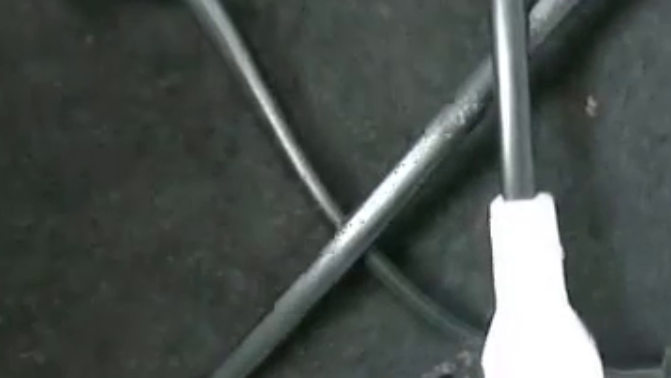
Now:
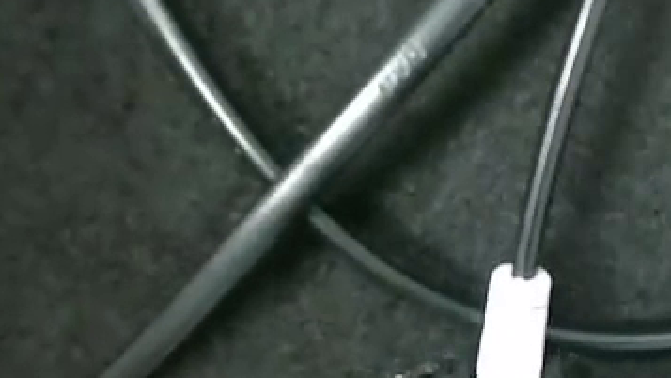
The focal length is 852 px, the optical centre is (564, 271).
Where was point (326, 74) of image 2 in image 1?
[388, 120]
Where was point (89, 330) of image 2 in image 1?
[184, 338]
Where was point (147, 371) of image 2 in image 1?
[232, 374]
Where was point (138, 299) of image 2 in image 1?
[227, 311]
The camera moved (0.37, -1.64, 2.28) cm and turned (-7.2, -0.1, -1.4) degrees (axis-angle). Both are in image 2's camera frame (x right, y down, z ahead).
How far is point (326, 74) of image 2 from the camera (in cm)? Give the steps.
In image 1: (388, 120)
Lens distortion: small
Corrected for the turn = (388, 120) rotated by (7.2, 0.1, 1.4) degrees = (389, 2)
Parallax in y = 2 - 74 = -72 px
Pixels from centre = 2 - 271 = -269 px
Depth = (focal length × move down - pixels from centre × move ahead) / parallax = (852 × (-1.64) - (-269) × 2.28) / (-72) = (-1397.28 - (-613.32)) / (-72) = -783.96 / (-72) = 10.9 cm
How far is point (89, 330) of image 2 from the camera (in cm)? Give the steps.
In image 1: (184, 338)
Lens distortion: small
Corrected for the turn = (184, 338) rotated by (7.2, 0.1, 1.4) degrees = (186, 221)
Parallax in y = 221 - 330 = -109 px
Pixels from centre = 221 - 271 = -50 px
Depth = (focal length × move down - pixels from centre × move ahead) / parallax = (852 × (-1.64) - (-50) × 2.28) / (-109) = (-1397.28 - (-114)) / (-109) = -1283.28 / (-109) = 11.8 cm
